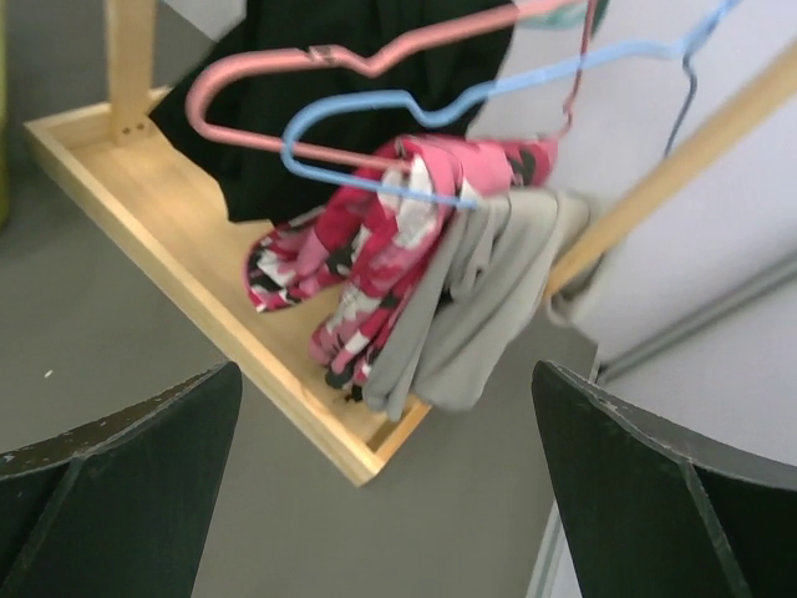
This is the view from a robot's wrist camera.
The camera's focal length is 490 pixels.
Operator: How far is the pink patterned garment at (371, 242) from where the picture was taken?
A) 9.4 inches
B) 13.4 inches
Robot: B) 13.4 inches
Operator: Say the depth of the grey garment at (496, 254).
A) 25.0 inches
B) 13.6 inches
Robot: B) 13.6 inches
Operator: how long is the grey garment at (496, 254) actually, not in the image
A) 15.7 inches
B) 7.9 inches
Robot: B) 7.9 inches
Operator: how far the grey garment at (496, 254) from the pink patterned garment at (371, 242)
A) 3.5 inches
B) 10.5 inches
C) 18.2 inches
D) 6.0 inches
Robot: A) 3.5 inches
